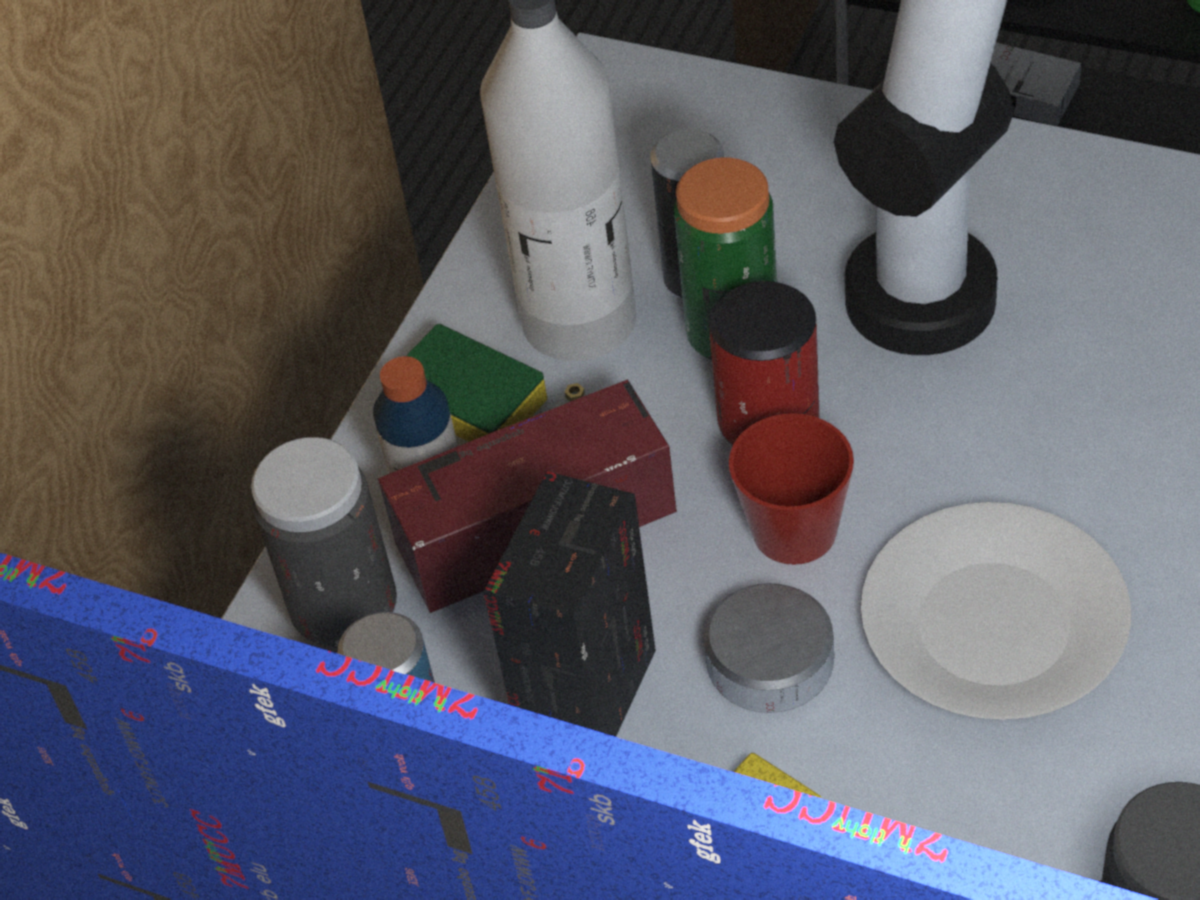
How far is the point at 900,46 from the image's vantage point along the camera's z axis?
149.4cm

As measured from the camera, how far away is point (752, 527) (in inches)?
61.24

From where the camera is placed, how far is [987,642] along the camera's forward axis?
1510 millimetres

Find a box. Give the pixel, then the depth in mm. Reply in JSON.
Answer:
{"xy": [573, 605], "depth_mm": 1354}

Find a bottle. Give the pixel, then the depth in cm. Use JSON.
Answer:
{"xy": [411, 415], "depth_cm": 156.2}

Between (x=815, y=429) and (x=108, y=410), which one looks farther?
(x=108, y=410)

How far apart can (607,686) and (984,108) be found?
0.472m

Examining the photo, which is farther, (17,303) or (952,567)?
(17,303)

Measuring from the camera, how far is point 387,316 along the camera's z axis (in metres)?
2.262

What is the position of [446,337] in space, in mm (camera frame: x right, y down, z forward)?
(-114, -83, 1697)

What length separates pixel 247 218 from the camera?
1947mm

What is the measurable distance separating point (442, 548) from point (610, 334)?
255 mm

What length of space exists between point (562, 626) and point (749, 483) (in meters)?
0.255

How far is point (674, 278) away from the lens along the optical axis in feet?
5.649

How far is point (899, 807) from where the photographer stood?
1.441 metres

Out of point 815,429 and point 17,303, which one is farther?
point 17,303

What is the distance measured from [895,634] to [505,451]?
0.955ft

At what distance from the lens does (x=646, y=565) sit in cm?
158.2

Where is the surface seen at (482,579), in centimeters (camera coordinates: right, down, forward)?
(-8.1, 8.9, 157.0)
